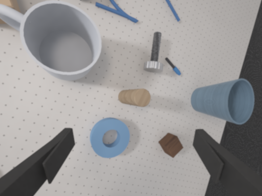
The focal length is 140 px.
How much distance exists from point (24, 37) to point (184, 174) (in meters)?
0.398

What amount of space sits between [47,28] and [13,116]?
13.6 centimetres

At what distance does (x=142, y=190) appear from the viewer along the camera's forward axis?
293 mm

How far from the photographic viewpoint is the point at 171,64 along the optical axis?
1.000 feet

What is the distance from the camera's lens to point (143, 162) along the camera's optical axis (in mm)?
293

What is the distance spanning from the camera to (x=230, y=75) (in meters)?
0.394

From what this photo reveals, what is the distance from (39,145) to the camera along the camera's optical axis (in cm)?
22.2

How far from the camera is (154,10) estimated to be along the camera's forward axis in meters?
0.294

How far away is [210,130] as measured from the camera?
0.368 metres

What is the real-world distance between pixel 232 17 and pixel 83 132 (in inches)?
19.56

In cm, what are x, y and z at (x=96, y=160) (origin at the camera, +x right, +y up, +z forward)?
(-6.3, -11.5, 25.6)

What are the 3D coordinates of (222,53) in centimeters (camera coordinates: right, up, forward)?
(25.8, 12.4, 37.9)

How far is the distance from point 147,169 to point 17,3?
361 mm

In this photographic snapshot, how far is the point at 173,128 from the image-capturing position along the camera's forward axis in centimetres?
32.1

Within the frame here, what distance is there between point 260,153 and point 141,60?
2342 millimetres

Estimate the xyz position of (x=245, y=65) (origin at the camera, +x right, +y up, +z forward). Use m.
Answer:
(1.316, 0.368, 1.538)

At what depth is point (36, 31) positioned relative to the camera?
185 mm

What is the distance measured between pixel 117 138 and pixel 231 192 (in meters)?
0.205
